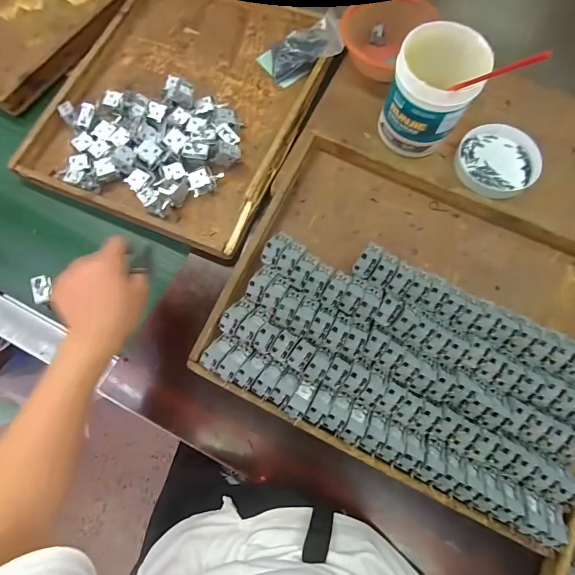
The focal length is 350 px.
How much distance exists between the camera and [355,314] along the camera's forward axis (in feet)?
1.52

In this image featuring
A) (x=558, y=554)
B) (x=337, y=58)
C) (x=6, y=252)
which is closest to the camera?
(x=558, y=554)

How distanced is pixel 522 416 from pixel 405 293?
0.20 metres

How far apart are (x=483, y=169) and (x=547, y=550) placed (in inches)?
20.23

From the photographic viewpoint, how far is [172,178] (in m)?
0.55

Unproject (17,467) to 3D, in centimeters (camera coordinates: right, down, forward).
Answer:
(-22.3, 14.9, 29.1)

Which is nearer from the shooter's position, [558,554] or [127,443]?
[558,554]

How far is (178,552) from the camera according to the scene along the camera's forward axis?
0.37 m

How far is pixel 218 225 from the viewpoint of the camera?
22.02 inches

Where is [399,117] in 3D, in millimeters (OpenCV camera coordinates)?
(162, -245, 508)

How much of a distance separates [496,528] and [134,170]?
696 millimetres

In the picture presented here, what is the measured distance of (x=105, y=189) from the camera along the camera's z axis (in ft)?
1.88

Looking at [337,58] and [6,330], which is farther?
[337,58]

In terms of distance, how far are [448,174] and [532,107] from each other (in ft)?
0.68

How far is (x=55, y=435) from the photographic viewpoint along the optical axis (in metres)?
0.32

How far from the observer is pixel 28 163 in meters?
0.58

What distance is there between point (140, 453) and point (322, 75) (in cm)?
114.2

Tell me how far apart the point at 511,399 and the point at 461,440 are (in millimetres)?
85

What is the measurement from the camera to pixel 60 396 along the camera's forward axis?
32.7cm

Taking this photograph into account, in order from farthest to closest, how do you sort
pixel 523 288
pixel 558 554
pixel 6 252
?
pixel 6 252 > pixel 523 288 > pixel 558 554

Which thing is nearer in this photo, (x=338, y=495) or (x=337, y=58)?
(x=338, y=495)

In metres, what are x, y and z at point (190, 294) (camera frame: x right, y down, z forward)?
(-0.148, 0.010, 0.537)

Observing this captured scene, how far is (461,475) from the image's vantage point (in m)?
0.41
